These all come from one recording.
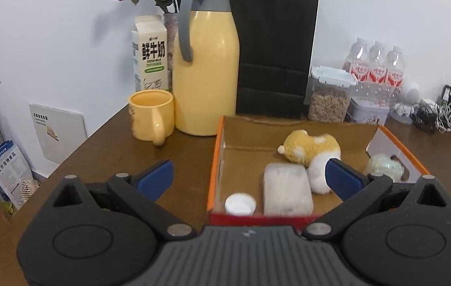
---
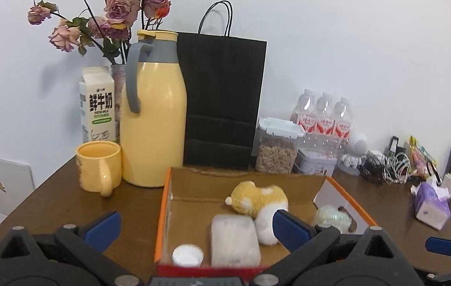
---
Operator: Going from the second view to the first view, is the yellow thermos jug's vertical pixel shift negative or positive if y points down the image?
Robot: negative
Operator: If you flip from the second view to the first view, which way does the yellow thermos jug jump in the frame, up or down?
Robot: up
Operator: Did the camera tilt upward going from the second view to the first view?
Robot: no
